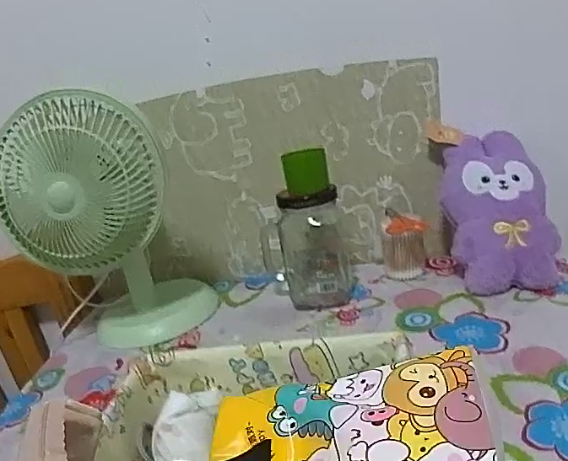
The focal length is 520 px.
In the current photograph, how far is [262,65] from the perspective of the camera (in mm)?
683

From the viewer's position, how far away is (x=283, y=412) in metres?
0.121

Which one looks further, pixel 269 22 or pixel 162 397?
pixel 269 22

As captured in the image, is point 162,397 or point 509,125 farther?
point 509,125

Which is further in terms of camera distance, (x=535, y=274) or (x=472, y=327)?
(x=535, y=274)

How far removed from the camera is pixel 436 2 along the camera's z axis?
2.057 feet

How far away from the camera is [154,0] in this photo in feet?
2.193

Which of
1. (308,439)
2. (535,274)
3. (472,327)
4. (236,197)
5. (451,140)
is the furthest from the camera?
(236,197)

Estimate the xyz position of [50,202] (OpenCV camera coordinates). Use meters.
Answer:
(-0.247, -0.039, 0.515)

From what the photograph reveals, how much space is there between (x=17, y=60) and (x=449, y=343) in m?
0.734

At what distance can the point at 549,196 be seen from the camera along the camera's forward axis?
2.232ft

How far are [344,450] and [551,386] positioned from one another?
14.42 inches

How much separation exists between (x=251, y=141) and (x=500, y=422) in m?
0.498

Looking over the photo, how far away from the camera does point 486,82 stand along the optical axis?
0.650 meters

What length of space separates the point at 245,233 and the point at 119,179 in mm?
267

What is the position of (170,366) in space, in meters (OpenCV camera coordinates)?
(-0.085, 0.097, 0.366)

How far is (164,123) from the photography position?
723mm

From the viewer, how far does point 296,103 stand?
0.695 m

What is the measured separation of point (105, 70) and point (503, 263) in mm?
597

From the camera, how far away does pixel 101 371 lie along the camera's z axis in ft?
1.864

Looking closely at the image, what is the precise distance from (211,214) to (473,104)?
15.61 inches

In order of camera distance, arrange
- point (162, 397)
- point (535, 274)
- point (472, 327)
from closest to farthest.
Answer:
point (162, 397) < point (472, 327) < point (535, 274)

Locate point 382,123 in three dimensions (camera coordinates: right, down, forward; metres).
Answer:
(0.129, -0.148, 0.687)
